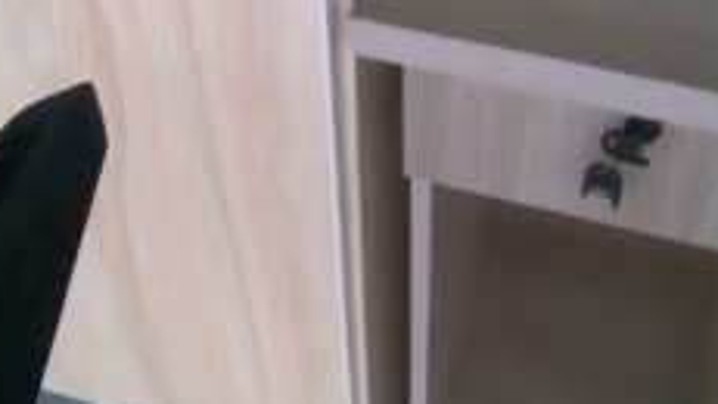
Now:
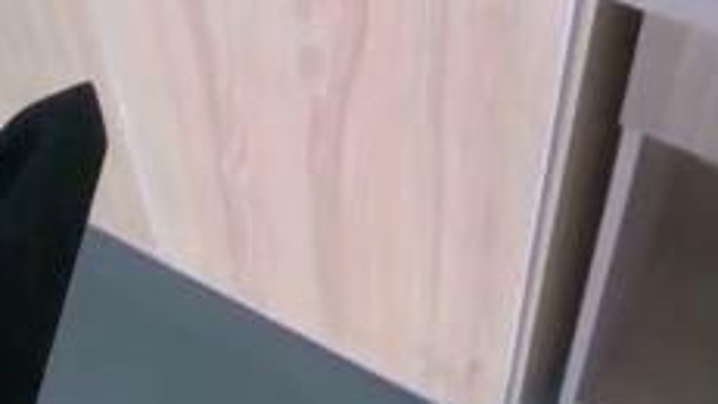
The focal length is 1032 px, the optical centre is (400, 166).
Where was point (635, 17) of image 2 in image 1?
[394, 71]
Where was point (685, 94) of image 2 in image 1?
[461, 141]
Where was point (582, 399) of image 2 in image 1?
out of view
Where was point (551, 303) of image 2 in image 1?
[380, 352]
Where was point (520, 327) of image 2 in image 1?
[352, 383]
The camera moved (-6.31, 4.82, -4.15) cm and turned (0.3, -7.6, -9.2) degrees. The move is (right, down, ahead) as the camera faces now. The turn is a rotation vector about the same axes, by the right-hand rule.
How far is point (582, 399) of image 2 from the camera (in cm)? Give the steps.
Same point in image 1: out of view, so can't triangulate
Estimated depth: about 104.7 cm
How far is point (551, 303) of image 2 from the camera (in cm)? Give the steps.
Same point in image 1: (380, 352)
Lens distortion: small
Corrected for the turn = (380, 352) rotated by (-0.3, 7.6, 9.2) degrees = (487, 364)
Disparity in x = 487 - 551 = -64 px
Pixels from centre = 487 - 400 = 87 px
Depth = (focal length * move right - pixels from centre * move ahead) / disparity = (1032 * (-6.31) - 87 * (-4.15)) / (-64) = (-6511.92 - (-361.05)) / (-64) = -6150.87 / (-64) = 96.1 cm
